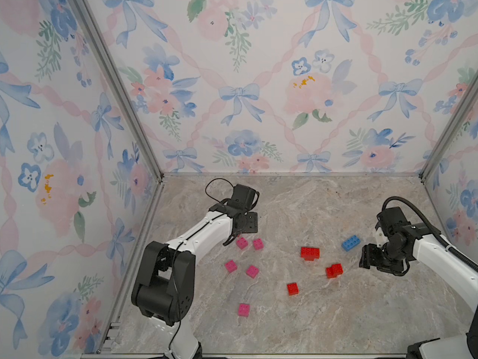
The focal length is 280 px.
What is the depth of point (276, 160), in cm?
121.2
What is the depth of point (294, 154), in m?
1.187
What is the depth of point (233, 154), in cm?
118.7
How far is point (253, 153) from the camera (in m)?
1.184
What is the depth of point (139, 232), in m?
1.104
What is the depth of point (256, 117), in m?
1.055
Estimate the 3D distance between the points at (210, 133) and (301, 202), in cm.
45.7
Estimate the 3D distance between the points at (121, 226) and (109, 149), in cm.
27.1
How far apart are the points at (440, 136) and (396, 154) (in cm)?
17.4
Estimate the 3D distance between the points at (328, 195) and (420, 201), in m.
0.375
